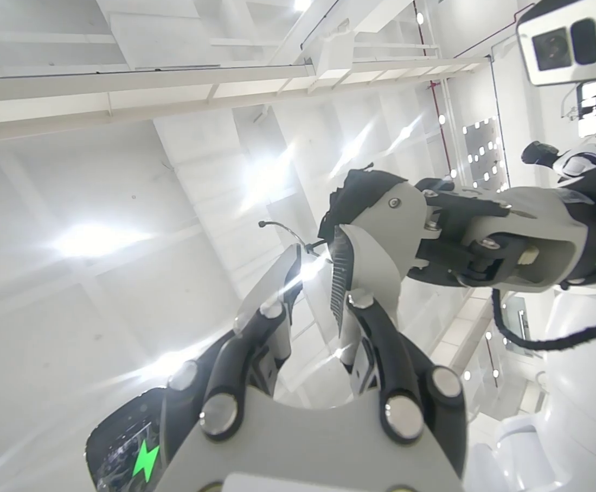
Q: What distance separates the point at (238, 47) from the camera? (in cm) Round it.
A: 420 cm.
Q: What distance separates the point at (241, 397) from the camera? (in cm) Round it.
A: 6 cm.
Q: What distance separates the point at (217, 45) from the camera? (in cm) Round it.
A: 406 cm.
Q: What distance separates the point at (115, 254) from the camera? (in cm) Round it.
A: 423 cm.
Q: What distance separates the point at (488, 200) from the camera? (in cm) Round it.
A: 11 cm.
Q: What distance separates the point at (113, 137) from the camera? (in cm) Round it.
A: 416 cm.
